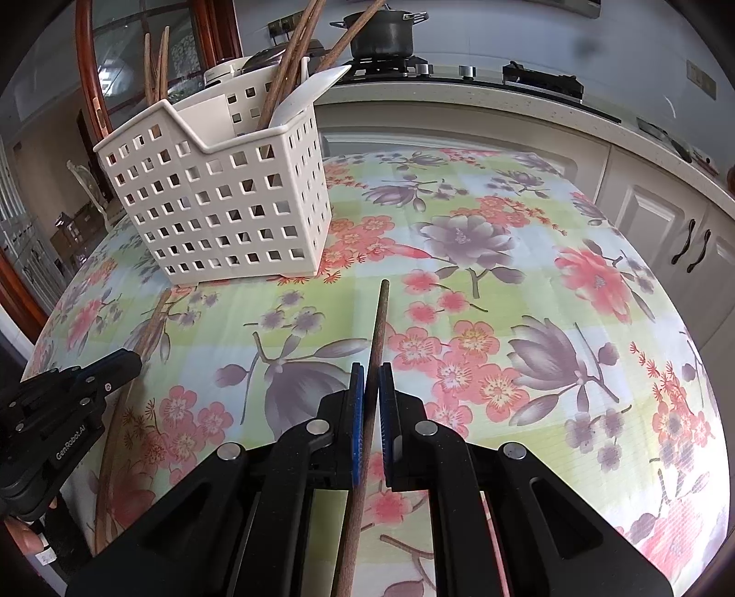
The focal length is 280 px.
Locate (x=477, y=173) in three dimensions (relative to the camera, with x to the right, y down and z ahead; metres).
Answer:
(0.134, -0.161, 0.307)

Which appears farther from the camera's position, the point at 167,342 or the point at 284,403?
the point at 167,342

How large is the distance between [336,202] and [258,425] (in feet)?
0.735

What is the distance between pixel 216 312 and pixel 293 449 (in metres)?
0.158

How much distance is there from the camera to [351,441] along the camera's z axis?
2.75 inches

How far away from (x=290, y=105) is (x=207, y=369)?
0.526 ft

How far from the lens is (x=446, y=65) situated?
72.0cm

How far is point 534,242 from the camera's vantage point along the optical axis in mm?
208

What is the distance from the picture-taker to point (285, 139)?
4.88 inches

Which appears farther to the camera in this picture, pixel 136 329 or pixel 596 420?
pixel 136 329

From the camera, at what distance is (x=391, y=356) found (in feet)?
0.502

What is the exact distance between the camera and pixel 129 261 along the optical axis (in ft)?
0.890

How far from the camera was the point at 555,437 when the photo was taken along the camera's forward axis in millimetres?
108

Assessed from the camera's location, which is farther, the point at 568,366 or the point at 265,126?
the point at 265,126

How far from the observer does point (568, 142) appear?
0.368 metres

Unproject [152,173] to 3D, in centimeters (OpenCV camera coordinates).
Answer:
(-13.9, -8.4, 12.8)

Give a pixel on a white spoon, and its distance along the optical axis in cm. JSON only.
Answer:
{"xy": [317, 85], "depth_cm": 10.4}

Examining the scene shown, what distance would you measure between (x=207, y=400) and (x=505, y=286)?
0.204 m
